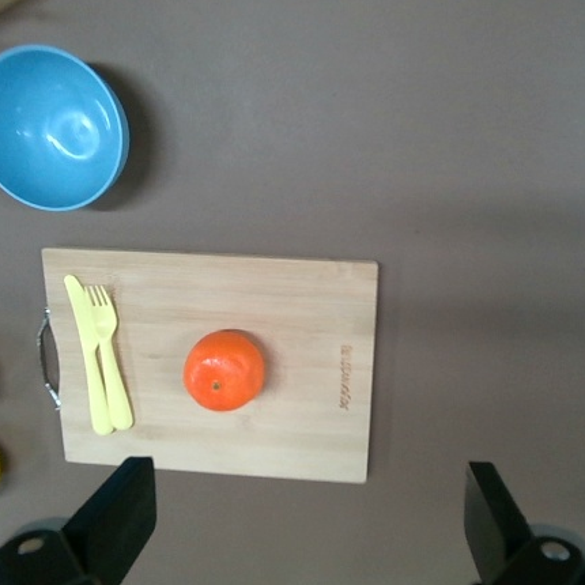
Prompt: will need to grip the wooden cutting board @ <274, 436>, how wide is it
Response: 326 mm

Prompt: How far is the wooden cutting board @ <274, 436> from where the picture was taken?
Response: 555 mm

